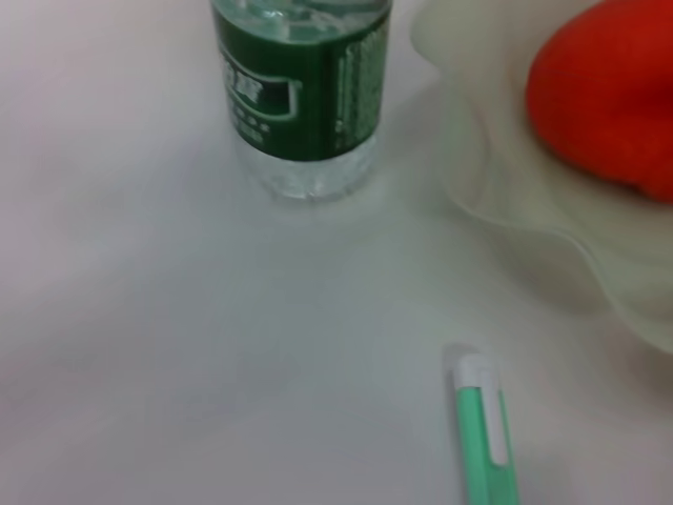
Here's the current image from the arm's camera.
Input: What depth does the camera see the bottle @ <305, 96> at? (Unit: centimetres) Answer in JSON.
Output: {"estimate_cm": 20.8}
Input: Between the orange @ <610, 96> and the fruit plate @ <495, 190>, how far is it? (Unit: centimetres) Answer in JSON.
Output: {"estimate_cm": 5.5}
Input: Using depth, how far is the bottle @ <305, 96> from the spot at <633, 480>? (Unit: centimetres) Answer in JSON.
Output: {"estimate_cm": 16.2}
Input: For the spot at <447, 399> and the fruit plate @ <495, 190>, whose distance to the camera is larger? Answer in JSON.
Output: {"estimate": "fruit plate @ <495, 190>"}
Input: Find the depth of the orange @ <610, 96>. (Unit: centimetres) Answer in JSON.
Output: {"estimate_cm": 23.4}
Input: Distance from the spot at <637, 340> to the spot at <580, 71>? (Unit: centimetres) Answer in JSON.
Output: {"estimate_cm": 10.0}
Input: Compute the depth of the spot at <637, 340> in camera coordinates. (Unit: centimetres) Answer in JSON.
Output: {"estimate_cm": 23.2}
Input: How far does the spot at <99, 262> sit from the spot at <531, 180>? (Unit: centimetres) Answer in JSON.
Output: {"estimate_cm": 17.5}
